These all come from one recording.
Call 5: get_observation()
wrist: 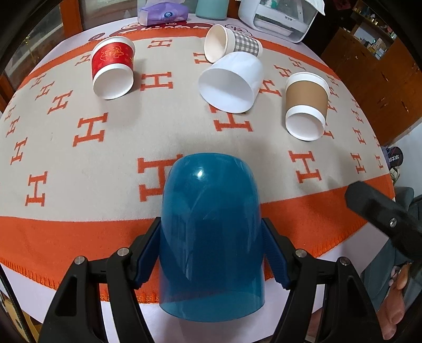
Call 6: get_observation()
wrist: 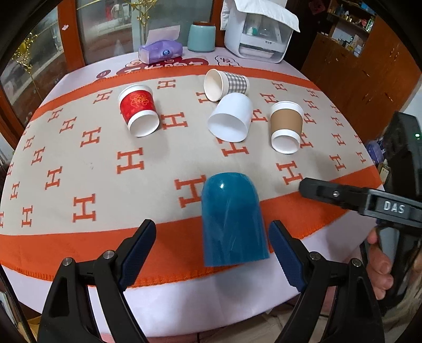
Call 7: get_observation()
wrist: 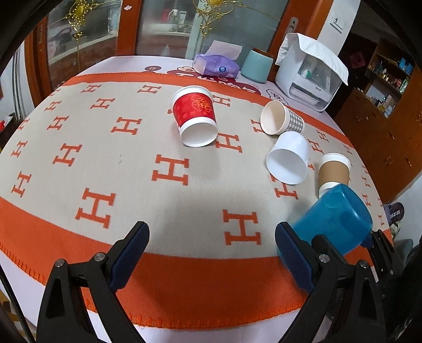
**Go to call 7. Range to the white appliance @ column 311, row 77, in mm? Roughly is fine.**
Depth: 463 mm.

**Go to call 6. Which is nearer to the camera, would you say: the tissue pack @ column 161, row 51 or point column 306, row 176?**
Point column 306, row 176 sits closer.

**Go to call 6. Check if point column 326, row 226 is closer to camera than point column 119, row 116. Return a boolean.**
true

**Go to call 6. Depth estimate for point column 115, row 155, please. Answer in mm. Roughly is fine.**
The camera is 240 mm from point column 115, row 155.

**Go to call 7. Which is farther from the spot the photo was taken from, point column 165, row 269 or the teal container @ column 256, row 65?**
The teal container @ column 256, row 65 is deeper.

